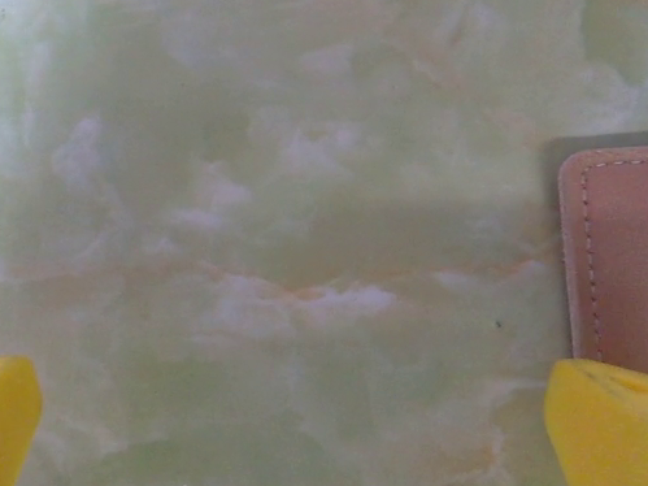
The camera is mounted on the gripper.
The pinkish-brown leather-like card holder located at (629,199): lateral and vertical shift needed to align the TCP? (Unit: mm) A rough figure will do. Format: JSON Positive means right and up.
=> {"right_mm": 63, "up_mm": 25}
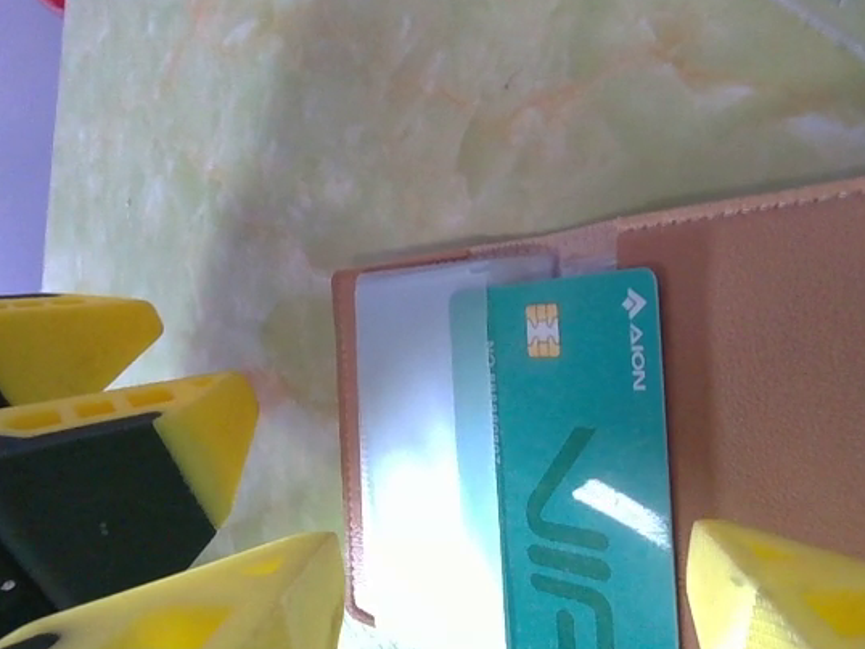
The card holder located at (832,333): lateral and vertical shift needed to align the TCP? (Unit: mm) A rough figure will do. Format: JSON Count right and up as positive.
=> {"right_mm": 53, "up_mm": 25}
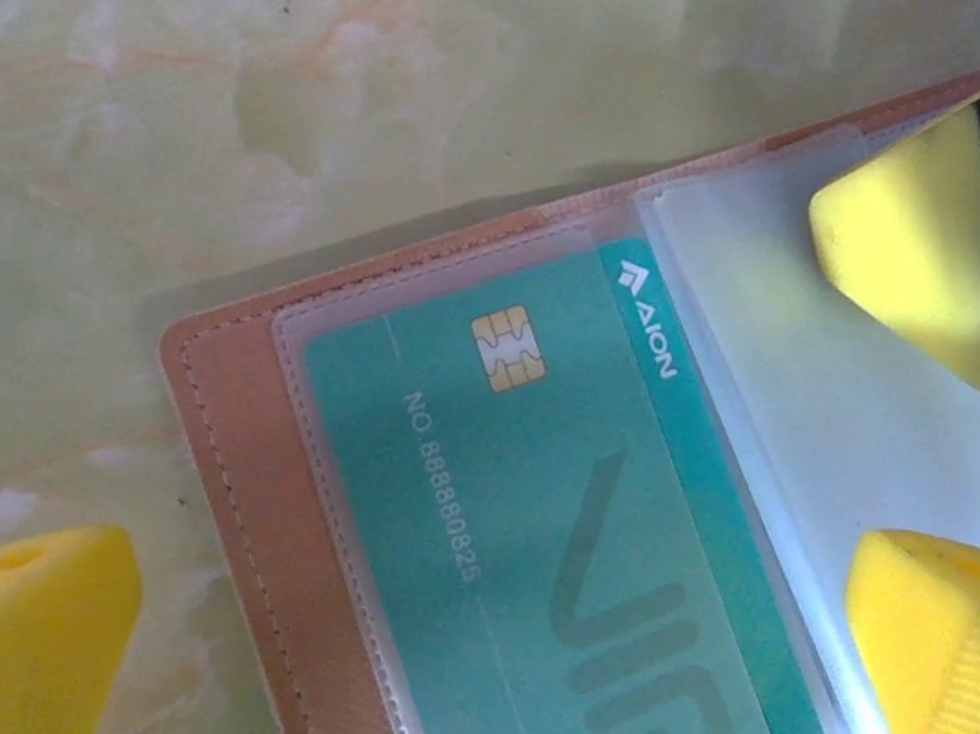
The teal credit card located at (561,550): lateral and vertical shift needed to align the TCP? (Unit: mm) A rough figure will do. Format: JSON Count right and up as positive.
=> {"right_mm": 11, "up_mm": -16}
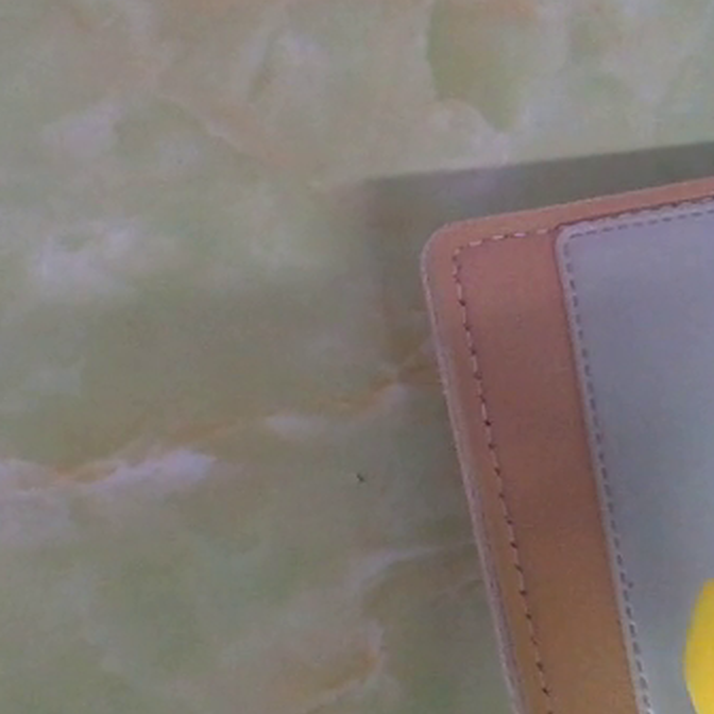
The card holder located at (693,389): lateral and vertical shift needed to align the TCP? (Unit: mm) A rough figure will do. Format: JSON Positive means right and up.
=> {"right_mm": 54, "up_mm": 11}
